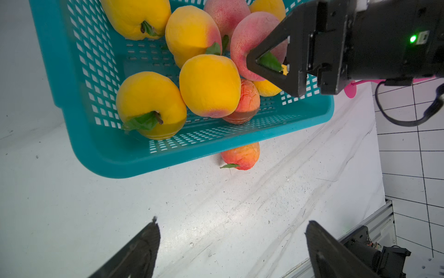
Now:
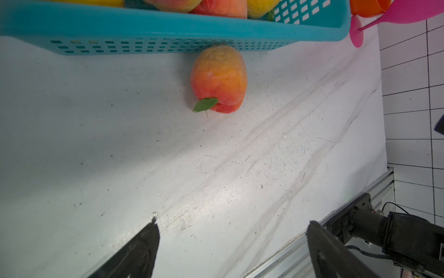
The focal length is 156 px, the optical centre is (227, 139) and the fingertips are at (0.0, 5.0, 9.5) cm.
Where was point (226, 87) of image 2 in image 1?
[246, 159]
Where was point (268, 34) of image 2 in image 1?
[275, 134]
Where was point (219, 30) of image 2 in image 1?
[245, 142]
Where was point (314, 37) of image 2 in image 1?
[306, 126]
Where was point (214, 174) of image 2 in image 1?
[233, 213]
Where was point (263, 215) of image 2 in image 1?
[269, 245]
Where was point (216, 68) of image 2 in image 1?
[239, 149]
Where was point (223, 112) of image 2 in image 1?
[242, 169]
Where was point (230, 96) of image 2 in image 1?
[248, 163]
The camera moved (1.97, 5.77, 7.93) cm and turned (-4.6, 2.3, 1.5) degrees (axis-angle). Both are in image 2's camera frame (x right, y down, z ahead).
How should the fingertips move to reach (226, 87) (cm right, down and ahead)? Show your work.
In image 1: (246, 159)
Lens distortion: small, but non-square pixels can throw off triangulation
Depth ≈ 15.8 cm
Right of the camera ≈ -0.1 cm
Down from the camera ≈ -4.9 cm
From the fingertips = (right, down, depth) − fingertips = (-0.1, -4.9, 15.8) − (0.0, 5.0, 9.5) = (-0.1, -9.9, 6.3) cm
Would the fingertips close on that exact spot? no
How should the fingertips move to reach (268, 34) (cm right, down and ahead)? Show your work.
In image 1: (275, 134)
Lens distortion: small
Corrected for the turn = (275, 134) rotated by (4.6, -2.3, -1.5) degrees = (268, 120)
Parallax in y = 120 − 34 = 86 px
Pixels from centre = 120 − 139 = -19 px
Depth = (focal length × move down − pixels from centre × move ahead) / parallax = (156 × 5.77 − (-19) × 7.93) / 86 = (900.12 − (-150.67)) / 86 = 1050.79 / 86 = 12.2 cm
Right of the camera ≈ 3.1 cm
Down from the camera ≈ -7.7 cm
From the fingertips = (right, down, depth) − fingertips = (3.1, -7.7, 12.2) − (0.0, 5.0, 9.5) = (3.1, -12.7, 2.7) cm
Would the fingertips close on that exact spot? no
